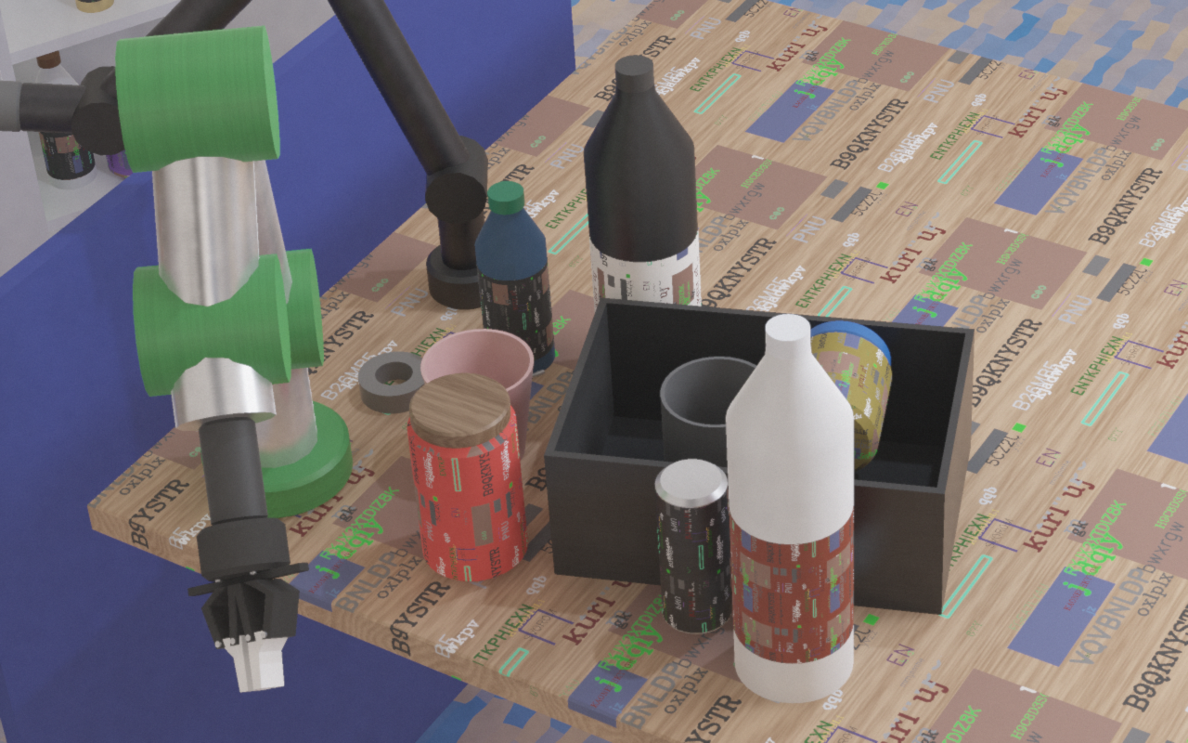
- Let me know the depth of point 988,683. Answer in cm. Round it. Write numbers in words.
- two hundred three centimetres
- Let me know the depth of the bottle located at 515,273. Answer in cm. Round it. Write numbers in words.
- two hundred twenty-nine centimetres
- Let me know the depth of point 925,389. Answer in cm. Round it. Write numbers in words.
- two hundred twenty-one centimetres
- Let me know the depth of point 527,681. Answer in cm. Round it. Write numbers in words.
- two hundred six centimetres
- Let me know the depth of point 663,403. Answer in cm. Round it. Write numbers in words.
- two hundred sixteen centimetres
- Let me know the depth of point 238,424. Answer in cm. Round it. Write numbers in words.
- one hundred ninety-five centimetres
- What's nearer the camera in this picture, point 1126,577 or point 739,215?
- point 1126,577
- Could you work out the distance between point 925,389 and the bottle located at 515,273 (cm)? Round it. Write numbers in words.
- thirty-five centimetres
